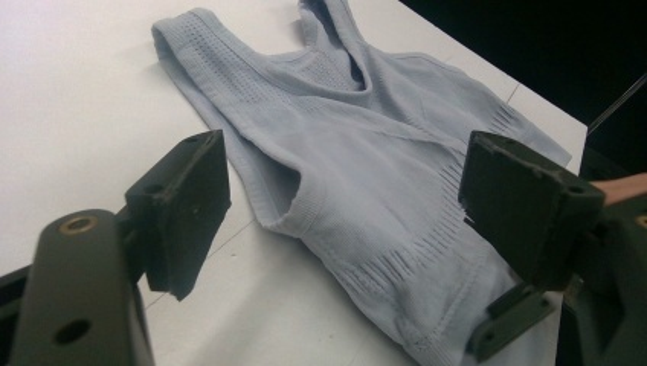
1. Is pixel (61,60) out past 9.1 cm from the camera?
Yep
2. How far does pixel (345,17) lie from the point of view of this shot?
The depth is 33.1 cm.
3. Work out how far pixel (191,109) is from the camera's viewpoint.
23.6 cm from the camera.
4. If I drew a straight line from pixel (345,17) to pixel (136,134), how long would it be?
That's roughly 23.1 cm.
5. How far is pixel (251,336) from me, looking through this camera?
Its depth is about 16.3 cm.
